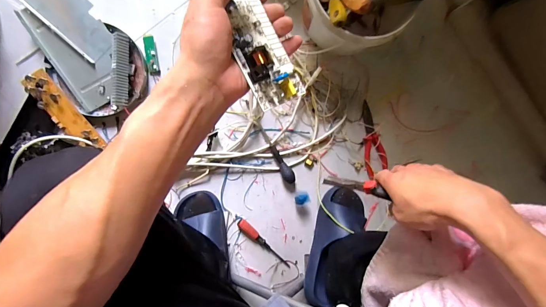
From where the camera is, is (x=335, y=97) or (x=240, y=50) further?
(x=335, y=97)

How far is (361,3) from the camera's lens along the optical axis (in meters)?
0.515

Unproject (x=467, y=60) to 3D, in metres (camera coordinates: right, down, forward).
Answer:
(0.491, -0.235, 0.741)

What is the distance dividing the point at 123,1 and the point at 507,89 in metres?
0.931

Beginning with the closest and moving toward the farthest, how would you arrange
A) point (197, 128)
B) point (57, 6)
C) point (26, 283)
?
point (26, 283)
point (197, 128)
point (57, 6)

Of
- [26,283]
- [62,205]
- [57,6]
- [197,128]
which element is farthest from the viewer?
[57,6]

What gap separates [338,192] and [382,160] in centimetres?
14.4

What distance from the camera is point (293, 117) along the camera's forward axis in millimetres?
709

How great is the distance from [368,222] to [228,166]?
0.371m

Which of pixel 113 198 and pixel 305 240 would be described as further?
pixel 305 240

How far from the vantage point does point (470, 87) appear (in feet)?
2.454

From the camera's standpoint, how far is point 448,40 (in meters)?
0.754

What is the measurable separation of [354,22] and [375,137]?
28.7 centimetres

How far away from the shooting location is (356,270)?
1.890 ft

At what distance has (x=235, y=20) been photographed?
0.296m

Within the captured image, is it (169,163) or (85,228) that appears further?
(169,163)

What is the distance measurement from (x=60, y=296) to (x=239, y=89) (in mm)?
212

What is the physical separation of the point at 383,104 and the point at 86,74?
704 mm

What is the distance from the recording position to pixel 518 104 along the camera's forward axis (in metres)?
0.729

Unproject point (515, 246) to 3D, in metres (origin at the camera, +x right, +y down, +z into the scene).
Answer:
(0.224, 0.086, 0.271)

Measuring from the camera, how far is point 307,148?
2.375ft

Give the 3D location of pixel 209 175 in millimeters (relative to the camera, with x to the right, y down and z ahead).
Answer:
(-152, 52, 704)

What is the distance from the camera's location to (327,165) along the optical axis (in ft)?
2.404
